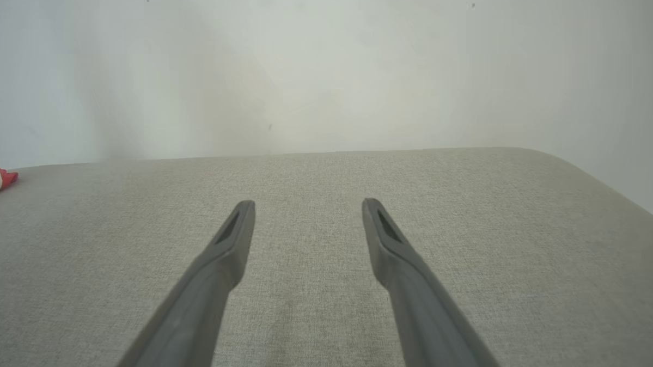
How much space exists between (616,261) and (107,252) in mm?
440

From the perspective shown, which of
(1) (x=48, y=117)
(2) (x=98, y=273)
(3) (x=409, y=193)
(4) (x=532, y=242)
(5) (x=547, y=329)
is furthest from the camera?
(1) (x=48, y=117)

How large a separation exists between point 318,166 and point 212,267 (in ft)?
0.98

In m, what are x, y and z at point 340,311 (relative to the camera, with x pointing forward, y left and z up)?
(0.178, -0.010, -0.088)

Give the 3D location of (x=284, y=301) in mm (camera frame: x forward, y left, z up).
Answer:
(184, 30, -85)

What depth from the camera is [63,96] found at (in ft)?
1.79

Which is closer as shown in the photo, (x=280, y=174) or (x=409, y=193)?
(x=409, y=193)

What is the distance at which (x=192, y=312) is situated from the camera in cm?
6.3

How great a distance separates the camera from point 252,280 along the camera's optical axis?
20.0 centimetres

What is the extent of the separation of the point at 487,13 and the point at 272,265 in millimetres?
544

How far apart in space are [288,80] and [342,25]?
0.445 ft

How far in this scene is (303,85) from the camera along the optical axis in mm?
529

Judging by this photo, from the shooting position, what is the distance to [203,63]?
515mm

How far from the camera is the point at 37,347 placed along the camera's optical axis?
0.519 ft

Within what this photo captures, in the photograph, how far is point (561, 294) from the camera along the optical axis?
18.4cm

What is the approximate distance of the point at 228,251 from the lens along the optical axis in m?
0.08

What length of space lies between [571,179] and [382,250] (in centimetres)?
38.6

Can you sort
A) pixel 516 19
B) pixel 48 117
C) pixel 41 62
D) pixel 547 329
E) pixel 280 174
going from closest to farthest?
pixel 547 329, pixel 280 174, pixel 516 19, pixel 41 62, pixel 48 117

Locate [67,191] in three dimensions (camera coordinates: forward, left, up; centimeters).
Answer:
(33.5, 34.7, -1.0)

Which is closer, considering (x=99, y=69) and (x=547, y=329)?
(x=547, y=329)

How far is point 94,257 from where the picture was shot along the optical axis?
225mm

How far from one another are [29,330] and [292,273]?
197 mm

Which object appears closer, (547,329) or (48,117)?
(547,329)
